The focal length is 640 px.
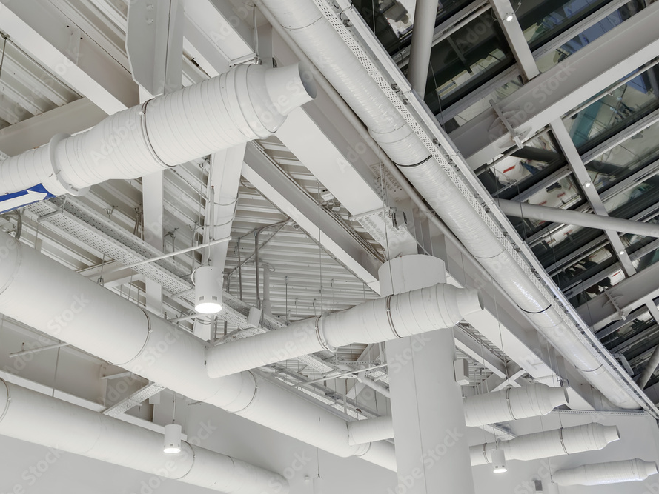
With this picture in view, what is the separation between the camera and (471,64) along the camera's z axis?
7632 millimetres

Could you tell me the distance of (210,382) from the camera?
8.18m

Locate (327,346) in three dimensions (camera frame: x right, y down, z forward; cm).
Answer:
(-2, 105, 668)

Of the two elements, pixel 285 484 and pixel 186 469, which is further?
pixel 285 484

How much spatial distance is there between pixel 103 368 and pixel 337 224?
7.22m

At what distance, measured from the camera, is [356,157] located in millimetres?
6907

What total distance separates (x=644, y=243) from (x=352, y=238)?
5.97 metres

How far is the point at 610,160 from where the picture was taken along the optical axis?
9.59 m

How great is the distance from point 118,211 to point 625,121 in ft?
23.5

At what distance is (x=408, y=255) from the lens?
7.73 m

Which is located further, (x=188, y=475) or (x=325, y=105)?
(x=188, y=475)

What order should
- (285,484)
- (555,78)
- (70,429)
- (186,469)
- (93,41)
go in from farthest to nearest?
(285,484)
(186,469)
(70,429)
(555,78)
(93,41)

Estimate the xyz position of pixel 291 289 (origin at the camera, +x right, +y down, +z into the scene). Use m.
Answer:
(-0.72, 0.82, 12.14)

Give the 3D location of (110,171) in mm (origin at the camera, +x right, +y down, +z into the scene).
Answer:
(-1324, -458, 3853)

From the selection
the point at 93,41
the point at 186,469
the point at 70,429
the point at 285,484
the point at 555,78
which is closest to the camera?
the point at 93,41

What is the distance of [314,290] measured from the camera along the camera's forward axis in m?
12.2

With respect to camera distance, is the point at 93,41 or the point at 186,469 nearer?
the point at 93,41

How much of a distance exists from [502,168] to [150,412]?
31.1 ft

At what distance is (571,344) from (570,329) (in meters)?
0.73

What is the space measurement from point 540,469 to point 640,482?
247 centimetres

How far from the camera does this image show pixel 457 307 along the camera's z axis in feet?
19.3

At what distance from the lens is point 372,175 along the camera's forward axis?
7255mm

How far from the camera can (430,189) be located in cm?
691
